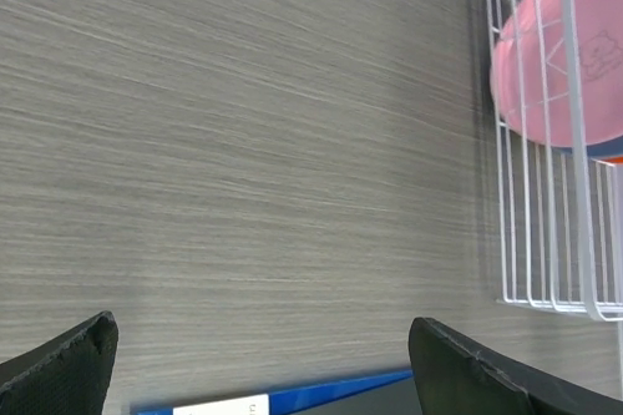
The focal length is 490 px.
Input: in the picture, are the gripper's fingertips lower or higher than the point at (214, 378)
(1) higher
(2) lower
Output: 1
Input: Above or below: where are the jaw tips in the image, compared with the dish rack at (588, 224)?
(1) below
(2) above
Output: 1
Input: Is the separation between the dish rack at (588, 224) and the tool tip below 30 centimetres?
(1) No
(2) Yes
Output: 1
